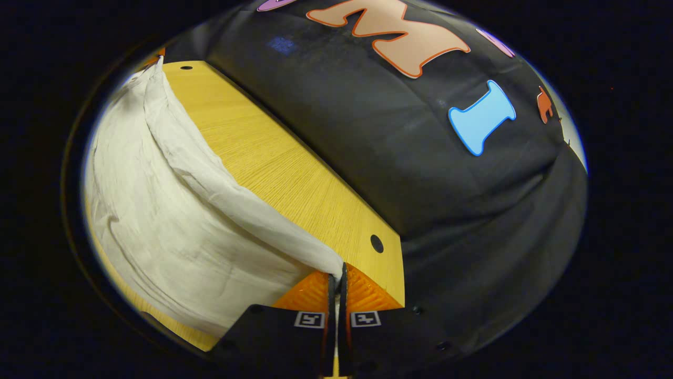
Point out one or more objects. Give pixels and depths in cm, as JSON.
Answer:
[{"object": "table", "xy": [279, 163], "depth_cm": 32.2}]

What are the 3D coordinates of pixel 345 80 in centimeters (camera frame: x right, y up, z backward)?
(2.0, 30.7, -31.6)

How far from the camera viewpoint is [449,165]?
15.58 inches

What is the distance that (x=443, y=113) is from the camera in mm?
324

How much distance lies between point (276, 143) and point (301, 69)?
0.772 ft

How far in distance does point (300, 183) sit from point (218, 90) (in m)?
0.389

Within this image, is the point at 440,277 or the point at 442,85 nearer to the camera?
the point at 442,85

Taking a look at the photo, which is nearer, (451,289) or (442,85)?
(442,85)

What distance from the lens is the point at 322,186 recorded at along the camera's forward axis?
0.393 metres

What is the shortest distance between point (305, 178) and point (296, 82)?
0.945 feet

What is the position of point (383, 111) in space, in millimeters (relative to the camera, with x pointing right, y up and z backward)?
(111, 224, -352)

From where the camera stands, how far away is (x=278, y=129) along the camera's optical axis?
1.301 ft

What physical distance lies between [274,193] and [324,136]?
238 mm

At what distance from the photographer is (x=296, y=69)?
1.012ft

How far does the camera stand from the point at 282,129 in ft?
1.354

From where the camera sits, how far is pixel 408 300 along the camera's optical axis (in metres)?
0.579

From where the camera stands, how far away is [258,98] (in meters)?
0.376

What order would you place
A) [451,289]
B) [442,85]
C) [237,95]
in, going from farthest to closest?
[451,289]
[237,95]
[442,85]
